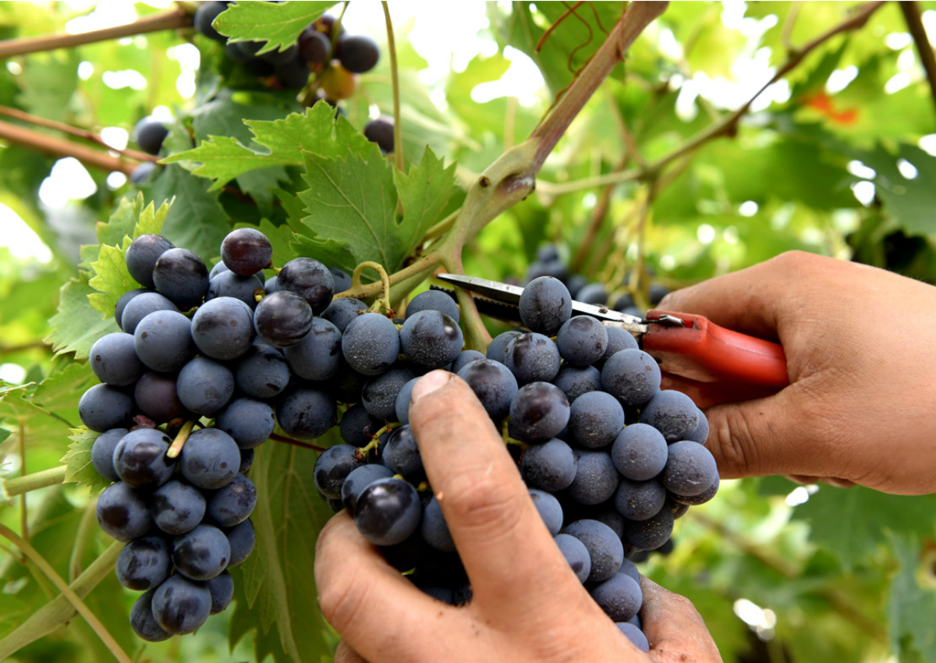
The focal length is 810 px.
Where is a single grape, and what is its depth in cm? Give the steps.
Location: (388, 512)
Edges: (365, 537), (410, 485)
Span in pixels = √((410 − 365)² + (537 − 485)²) = 69 px
Physical span ≈ 1.9 cm
Distance from the camera = focal length × physical span / span in pixels = 810 × 1.9 / 69 = 22.3 cm
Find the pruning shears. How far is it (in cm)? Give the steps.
Location: (669, 344)
Edges: (436, 276), (787, 381)
Span in pixels = √((787 − 436)² + (381 − 276)²) = 366 px
Physical span ≈ 13.7 cm
Distance from the camera = focal length × physical span / span in pixels = 810 × 13.7 / 366 = 30.3 cm
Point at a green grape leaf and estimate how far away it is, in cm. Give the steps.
Location: (275, 144)
Edges: (161, 178), (354, 129)
Span in pixels = √((354 − 161)² + (178 − 129)²) = 199 px
Physical span ≈ 7.3 cm
Distance from the camera = focal length × physical span / span in pixels = 810 × 7.3 / 199 = 29.7 cm
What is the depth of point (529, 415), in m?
0.238
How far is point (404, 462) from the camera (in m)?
0.239
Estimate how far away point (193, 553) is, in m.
0.239
